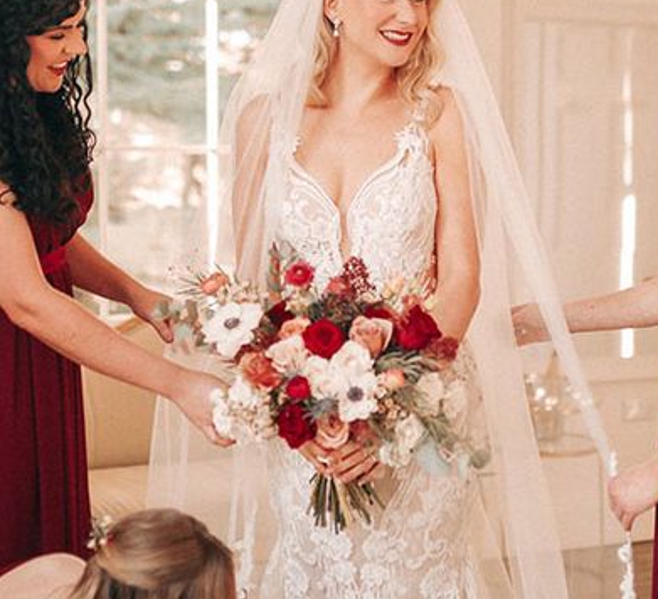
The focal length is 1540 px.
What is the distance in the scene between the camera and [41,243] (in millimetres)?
3171

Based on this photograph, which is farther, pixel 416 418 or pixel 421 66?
pixel 421 66

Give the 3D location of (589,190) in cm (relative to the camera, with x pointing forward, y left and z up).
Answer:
(688, -118, 49)

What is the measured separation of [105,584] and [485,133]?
1.37m

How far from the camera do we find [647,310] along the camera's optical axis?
10.2ft

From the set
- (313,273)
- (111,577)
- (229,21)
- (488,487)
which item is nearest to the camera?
(111,577)

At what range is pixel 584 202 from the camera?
6.88 metres

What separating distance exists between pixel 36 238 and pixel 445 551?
1.04m

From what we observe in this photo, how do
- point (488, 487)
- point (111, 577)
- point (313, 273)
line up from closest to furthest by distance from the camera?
point (111, 577) → point (313, 273) → point (488, 487)

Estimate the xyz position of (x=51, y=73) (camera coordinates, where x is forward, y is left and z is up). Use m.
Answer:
(3.11, 0.56, 0.45)

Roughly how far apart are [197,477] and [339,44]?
979mm

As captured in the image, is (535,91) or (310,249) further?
(535,91)

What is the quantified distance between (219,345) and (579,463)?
13.8ft

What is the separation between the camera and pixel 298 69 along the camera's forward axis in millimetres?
3247

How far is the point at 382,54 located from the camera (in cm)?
318

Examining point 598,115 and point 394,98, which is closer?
point 394,98

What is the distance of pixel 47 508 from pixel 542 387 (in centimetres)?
319

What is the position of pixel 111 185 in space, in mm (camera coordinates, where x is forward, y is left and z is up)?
(6054, 845, 445)

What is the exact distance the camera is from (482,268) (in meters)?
3.26

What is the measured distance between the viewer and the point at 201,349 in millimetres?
3046

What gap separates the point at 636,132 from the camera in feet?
22.9

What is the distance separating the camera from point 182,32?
6.12 meters

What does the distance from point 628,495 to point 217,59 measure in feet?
12.9
